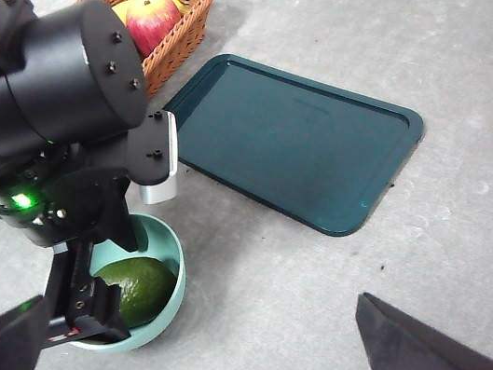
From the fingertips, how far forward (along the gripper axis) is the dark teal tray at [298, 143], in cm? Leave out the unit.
32.9

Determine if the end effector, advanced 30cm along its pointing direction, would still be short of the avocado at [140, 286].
no

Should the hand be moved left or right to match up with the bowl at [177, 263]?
left

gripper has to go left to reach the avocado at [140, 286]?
yes

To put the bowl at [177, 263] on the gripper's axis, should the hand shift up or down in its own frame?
down

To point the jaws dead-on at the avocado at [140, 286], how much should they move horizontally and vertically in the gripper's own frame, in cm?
left 4.9 and down 10.5

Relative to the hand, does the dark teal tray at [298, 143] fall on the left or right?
right

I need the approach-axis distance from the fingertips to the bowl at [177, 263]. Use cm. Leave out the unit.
21.6

